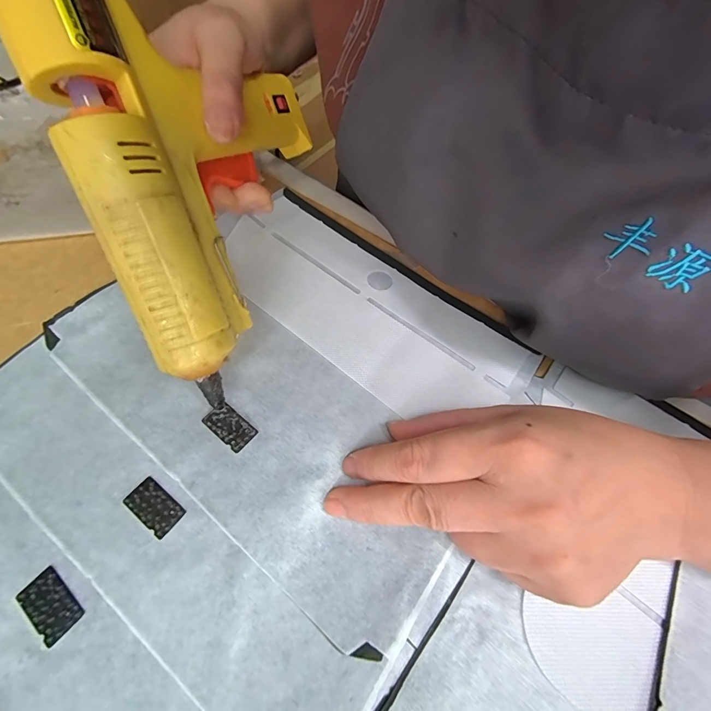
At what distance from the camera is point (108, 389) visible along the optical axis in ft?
0.660

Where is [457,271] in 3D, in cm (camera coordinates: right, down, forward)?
(6.0, -5.0, 20.9)

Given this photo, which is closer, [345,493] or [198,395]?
[345,493]

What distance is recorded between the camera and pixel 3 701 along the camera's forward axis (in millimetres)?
140

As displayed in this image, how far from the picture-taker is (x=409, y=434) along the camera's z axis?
0.613 feet

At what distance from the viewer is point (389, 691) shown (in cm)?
14.6

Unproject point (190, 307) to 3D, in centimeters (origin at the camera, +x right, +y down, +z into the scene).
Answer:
(-7.5, -2.2, 16.0)

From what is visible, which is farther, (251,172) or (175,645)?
(251,172)

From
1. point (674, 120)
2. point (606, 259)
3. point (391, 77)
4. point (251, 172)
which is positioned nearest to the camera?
point (674, 120)

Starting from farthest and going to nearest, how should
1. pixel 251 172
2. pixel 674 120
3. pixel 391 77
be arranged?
pixel 251 172 > pixel 391 77 > pixel 674 120

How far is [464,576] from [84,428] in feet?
0.693

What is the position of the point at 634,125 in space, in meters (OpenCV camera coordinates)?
(0.106, -0.087, 0.134)

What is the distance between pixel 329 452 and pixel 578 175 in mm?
179

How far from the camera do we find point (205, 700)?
143 mm

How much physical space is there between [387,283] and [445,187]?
74 mm

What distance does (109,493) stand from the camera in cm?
17.8

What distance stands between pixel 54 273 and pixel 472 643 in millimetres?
324

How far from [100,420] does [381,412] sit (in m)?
0.156

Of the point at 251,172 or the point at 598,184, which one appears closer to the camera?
the point at 598,184

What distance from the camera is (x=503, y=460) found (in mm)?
140

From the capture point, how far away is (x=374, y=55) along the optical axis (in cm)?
18.9

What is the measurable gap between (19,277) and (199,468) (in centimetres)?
18.8

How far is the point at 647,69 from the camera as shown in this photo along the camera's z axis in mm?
118
